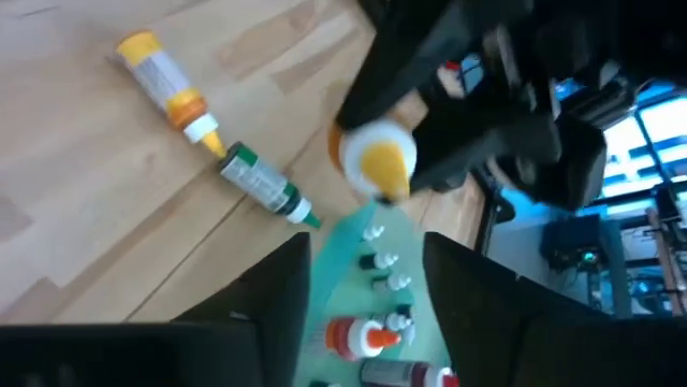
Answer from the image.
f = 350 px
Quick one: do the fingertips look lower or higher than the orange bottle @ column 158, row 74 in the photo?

lower

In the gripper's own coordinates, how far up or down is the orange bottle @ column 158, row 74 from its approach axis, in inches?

up 1.8 inches

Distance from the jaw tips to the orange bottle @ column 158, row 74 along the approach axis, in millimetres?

roughly 203 millimetres

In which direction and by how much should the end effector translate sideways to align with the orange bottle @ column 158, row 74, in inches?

left 6.4 inches

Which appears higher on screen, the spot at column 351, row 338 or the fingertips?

the fingertips

